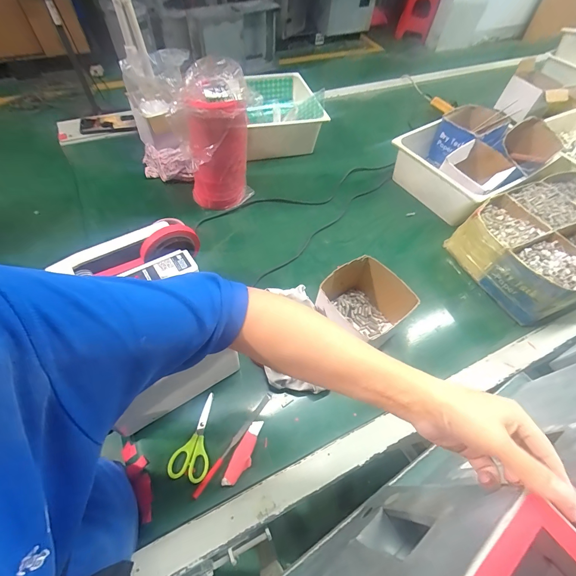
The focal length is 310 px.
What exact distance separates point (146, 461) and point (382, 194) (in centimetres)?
82.5

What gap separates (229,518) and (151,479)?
129mm

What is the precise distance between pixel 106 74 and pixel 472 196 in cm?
244.4

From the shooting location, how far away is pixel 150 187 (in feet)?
2.778

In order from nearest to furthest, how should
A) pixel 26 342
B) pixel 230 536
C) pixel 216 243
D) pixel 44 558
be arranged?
pixel 26 342 → pixel 44 558 → pixel 230 536 → pixel 216 243

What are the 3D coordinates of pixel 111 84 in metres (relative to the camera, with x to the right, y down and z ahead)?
(-1.219, -1.406, 2.170)

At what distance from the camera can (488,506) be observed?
239 millimetres

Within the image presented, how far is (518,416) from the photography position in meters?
0.239

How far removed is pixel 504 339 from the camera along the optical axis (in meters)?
0.644

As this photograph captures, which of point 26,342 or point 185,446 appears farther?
point 185,446

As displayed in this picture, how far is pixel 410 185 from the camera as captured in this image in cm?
87.8

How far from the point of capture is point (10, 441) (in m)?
0.169

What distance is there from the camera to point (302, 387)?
21.02 inches

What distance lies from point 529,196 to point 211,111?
2.415ft

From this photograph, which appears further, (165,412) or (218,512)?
(165,412)

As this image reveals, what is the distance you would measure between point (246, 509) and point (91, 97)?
103.26 inches

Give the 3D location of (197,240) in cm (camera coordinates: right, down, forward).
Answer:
(-16.1, -8.4, 55.7)

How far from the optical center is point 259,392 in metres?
0.544

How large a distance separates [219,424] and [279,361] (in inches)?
11.79

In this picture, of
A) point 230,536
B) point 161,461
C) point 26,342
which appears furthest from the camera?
point 161,461

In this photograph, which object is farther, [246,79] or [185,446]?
[246,79]

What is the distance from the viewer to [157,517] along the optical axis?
446 millimetres

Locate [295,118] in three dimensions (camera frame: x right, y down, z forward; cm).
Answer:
(2.2, -47.0, 87.2)
